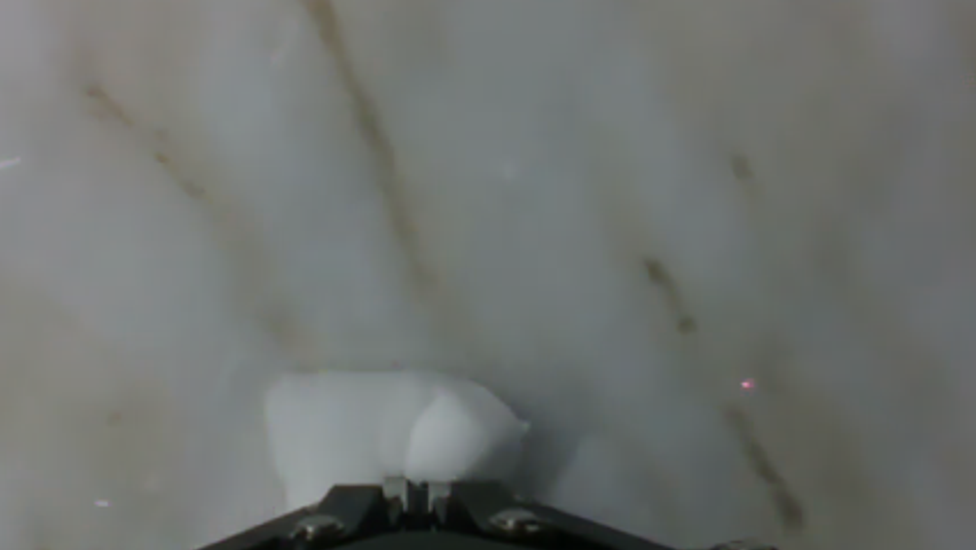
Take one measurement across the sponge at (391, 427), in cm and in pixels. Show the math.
Real size ≈ 6.6 cm
Edge pixels: (267, 444), (514, 411)
Size in pixels = √((514 − 267)² + (444 − 411)²) = 249 px
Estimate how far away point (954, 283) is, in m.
0.266
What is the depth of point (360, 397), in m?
0.258
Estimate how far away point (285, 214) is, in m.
0.272
